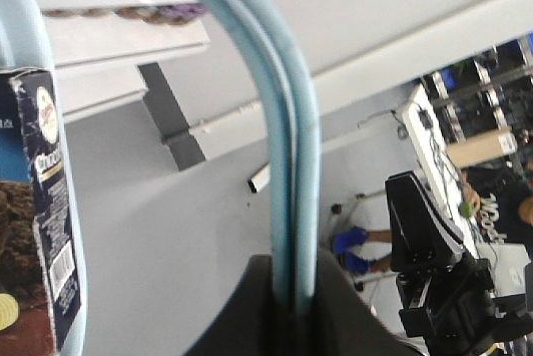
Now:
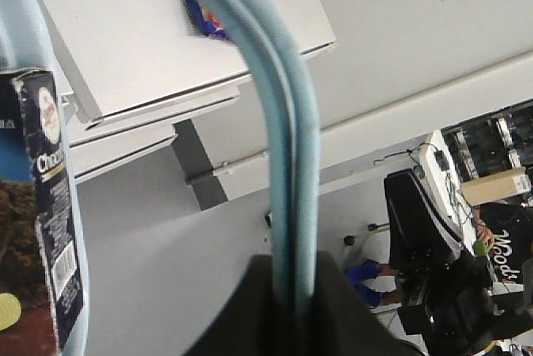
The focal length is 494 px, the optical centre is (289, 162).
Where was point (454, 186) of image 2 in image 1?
[438, 146]
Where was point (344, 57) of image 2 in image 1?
[319, 2]
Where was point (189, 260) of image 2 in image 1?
[166, 220]
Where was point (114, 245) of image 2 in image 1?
[84, 200]
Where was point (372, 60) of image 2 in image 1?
[348, 4]
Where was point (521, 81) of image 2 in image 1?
[501, 21]
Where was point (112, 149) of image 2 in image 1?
[76, 97]
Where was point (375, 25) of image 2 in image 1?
out of view
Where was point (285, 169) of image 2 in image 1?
moved
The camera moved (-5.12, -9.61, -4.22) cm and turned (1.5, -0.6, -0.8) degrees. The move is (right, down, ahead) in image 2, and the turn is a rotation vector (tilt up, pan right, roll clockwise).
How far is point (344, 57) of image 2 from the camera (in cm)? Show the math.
In image 1: (319, 2)
Lens distortion: small
Corrected for the turn = (319, 2) rotated by (-1.5, 0.6, 0.8) degrees = (326, 17)
Parallax in y = 17 - 57 = -40 px
Pixels from centre = 17 - 162 = -145 px
Depth = (focal length * move down - pixels from centre * move ahead) / parallax = (494 * (-9.61) - (-145) * (-4.22)) / (-40) = (-4747.34 - 611.9) / (-40) = -5359.24 / (-40) = 134.0 cm
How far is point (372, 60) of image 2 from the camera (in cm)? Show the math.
In image 1: (348, 4)
Lens distortion: small
Corrected for the turn = (348, 4) rotated by (-1.5, 0.6, 0.8) degrees = (355, 19)
Parallax in y = 19 - 60 = -41 px
Pixels from centre = 19 - 162 = -143 px
Depth = (focal length * move down - pixels from centre * move ahead) / parallax = (494 * (-9.61) - (-143) * (-4.22)) / (-41) = (-4747.34 - 603.46) / (-41) = -5350.8 / (-41) = 130.5 cm
